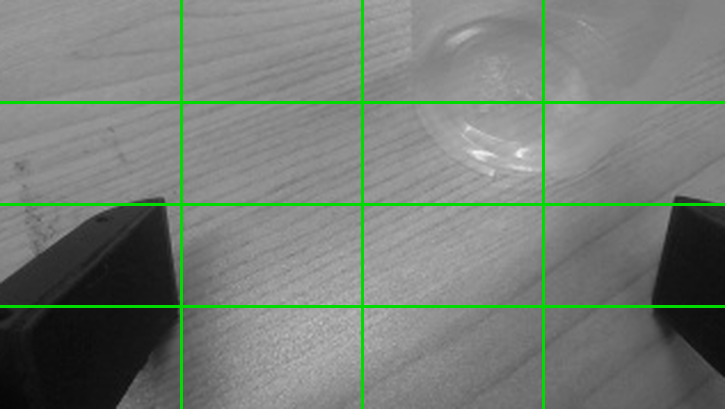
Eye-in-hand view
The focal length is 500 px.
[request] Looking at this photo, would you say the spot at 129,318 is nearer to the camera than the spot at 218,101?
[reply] Yes.
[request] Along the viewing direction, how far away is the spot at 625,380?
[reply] 0.094 m.
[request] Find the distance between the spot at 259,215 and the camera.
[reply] 0.107 m.
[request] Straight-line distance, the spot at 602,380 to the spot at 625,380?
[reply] 0.004 m.
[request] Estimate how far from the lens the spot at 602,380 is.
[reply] 0.094 m.
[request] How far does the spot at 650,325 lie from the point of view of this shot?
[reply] 0.098 m.
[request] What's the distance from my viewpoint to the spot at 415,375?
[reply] 0.094 m.
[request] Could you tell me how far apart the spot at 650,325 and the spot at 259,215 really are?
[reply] 0.082 m.
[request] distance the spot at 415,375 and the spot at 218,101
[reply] 0.077 m.
